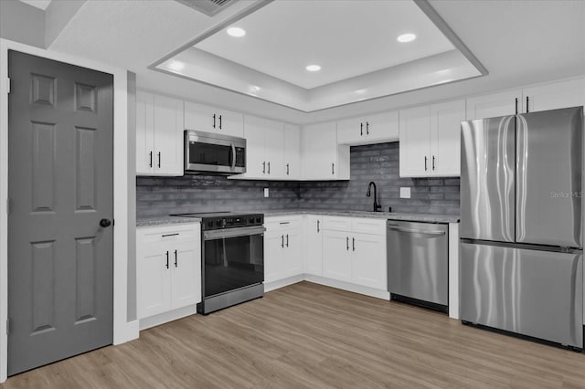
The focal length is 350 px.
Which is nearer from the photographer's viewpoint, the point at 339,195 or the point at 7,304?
the point at 7,304

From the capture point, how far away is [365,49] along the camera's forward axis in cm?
306

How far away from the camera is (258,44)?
116 inches

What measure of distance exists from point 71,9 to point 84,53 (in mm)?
510

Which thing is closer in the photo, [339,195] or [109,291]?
[109,291]

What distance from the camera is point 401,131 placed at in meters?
4.04

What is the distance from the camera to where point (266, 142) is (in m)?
4.56

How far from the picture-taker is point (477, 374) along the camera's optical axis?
7.62 ft

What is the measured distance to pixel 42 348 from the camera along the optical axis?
2426mm

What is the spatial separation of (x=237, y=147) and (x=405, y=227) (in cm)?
209

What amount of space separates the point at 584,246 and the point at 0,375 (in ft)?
13.8

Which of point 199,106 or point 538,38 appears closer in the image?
point 538,38

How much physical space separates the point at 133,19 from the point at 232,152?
2.09 metres

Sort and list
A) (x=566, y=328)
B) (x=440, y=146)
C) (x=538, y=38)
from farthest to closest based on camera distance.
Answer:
(x=440, y=146)
(x=566, y=328)
(x=538, y=38)

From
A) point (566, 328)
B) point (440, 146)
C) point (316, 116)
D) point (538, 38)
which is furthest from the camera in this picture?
point (316, 116)

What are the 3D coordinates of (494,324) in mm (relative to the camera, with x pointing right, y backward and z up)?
(1758, -3025, -1131)

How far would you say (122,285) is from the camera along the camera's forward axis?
2.83 meters

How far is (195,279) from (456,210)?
2928 millimetres

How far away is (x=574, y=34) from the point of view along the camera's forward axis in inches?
84.7

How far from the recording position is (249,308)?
144 inches

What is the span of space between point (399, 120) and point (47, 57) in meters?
3.38

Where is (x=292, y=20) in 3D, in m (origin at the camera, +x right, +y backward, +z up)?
(0.00, -2.54, 1.27)

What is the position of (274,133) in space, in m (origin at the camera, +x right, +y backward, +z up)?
(-0.24, -4.67, 0.82)
